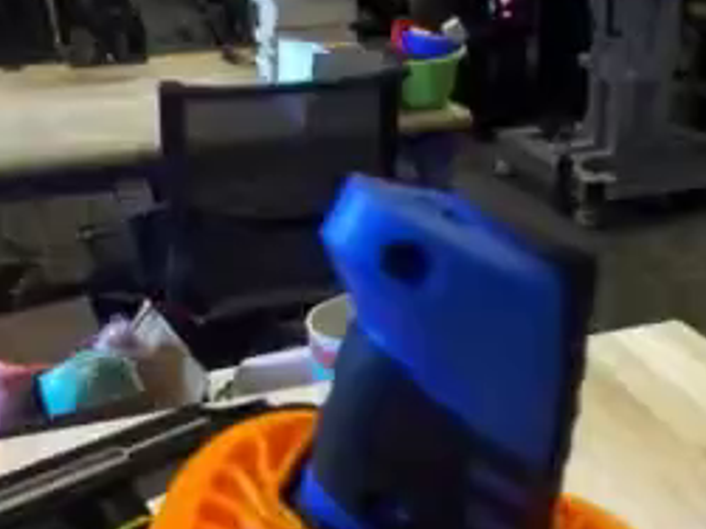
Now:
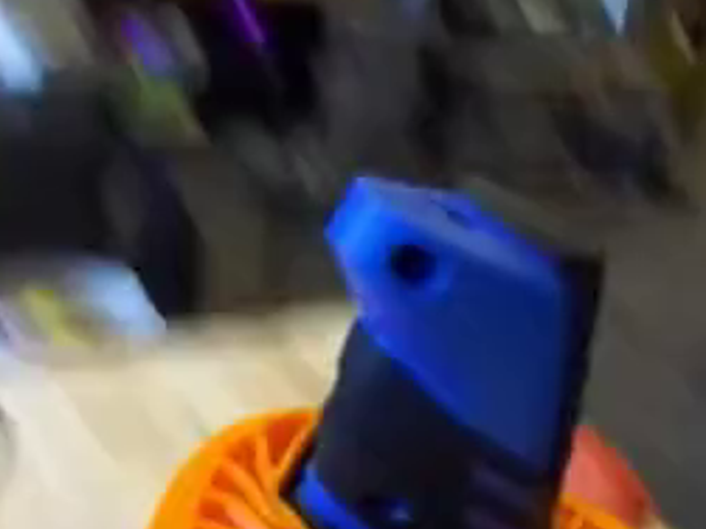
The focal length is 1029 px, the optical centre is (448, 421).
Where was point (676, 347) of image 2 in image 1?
out of view
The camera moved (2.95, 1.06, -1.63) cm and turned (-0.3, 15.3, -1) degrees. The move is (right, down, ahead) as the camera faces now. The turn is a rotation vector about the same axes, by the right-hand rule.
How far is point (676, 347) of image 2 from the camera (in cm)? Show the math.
In image 1: out of view, so can't triangulate
Depth by eye ≈ 368.2 cm
